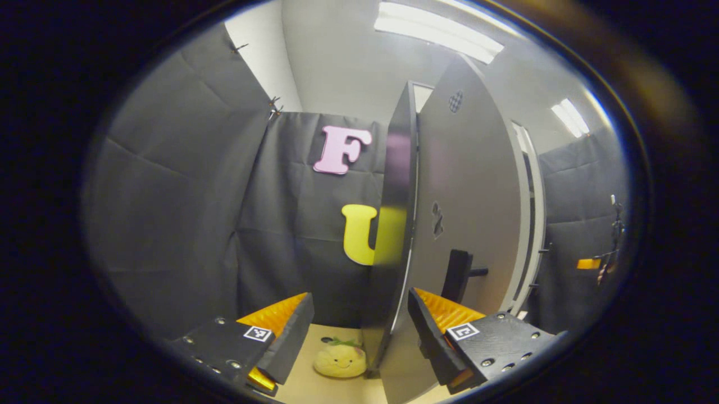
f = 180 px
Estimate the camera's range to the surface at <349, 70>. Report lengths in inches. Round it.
59
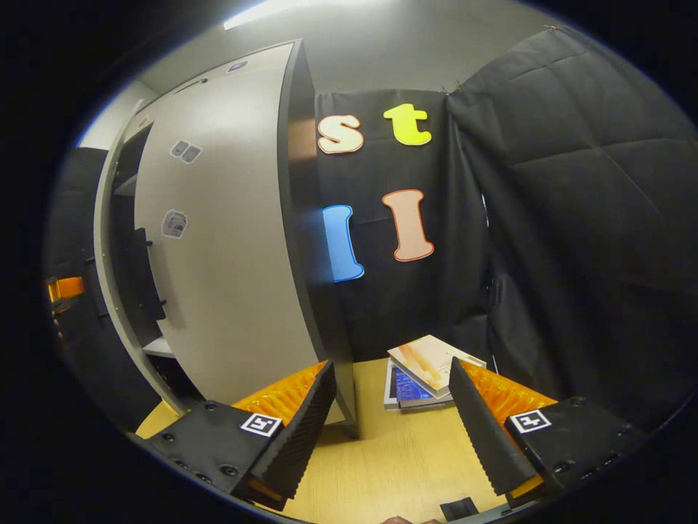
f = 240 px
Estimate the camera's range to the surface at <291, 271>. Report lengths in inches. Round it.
12
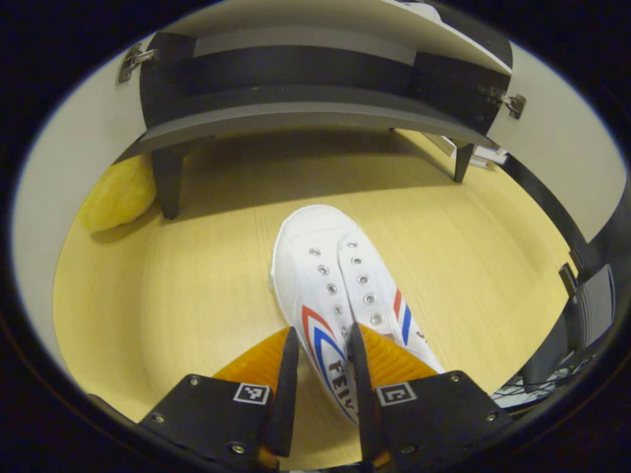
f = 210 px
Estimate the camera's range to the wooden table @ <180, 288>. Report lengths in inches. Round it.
6
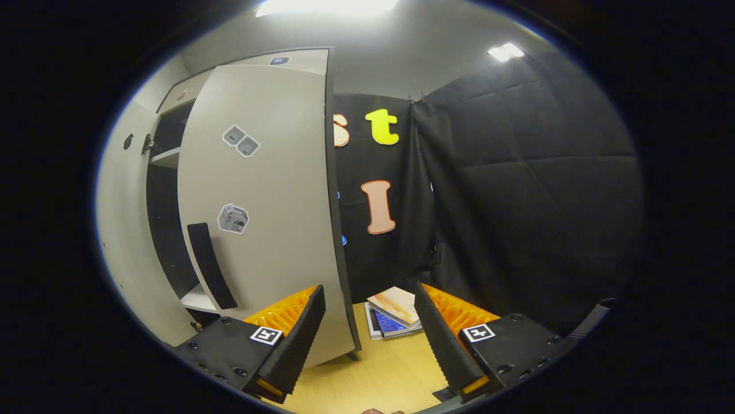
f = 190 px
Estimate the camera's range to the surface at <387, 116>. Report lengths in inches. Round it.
39
